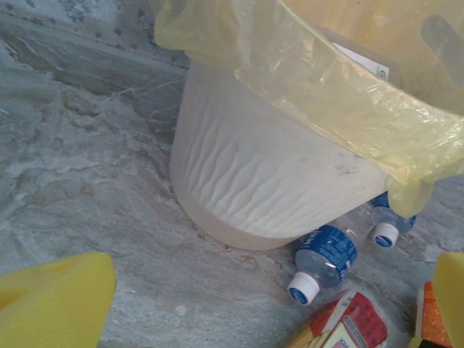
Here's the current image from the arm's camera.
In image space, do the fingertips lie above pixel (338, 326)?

Yes.

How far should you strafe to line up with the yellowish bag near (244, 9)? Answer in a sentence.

Relative to the jaws, the side-to-side position of the yellowish bag near (244, 9) is 0.6 inches left.

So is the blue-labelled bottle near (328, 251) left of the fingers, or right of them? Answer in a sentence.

To reach the blue-labelled bottle near (328, 251), the hand has to go right.

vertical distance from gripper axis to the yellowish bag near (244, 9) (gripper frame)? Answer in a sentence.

The up/down move of the end effector in its own frame that lines it up with the yellowish bag near (244, 9) is 2.5 inches up.

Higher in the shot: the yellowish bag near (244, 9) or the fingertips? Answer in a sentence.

The yellowish bag near (244, 9) is higher in the shot.

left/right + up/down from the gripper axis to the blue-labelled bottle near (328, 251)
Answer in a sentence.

To center the blue-labelled bottle near (328, 251) on the tool axis, the gripper moves 2.6 inches right and 7.8 inches down.

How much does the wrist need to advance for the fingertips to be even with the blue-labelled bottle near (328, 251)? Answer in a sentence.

In the gripper's forward direction, the gap from the tips to the blue-labelled bottle near (328, 251) measures 8.7 inches.

